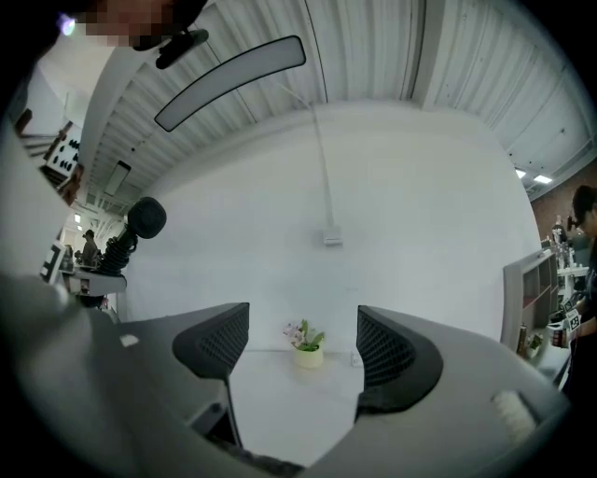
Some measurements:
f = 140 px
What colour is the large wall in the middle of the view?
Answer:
The wall is white.
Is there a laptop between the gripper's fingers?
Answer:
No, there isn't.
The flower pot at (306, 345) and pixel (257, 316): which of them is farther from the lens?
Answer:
Pixel (257, 316).
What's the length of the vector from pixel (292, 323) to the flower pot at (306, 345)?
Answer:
13.6 cm.
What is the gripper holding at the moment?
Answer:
Nothing, it's empty.
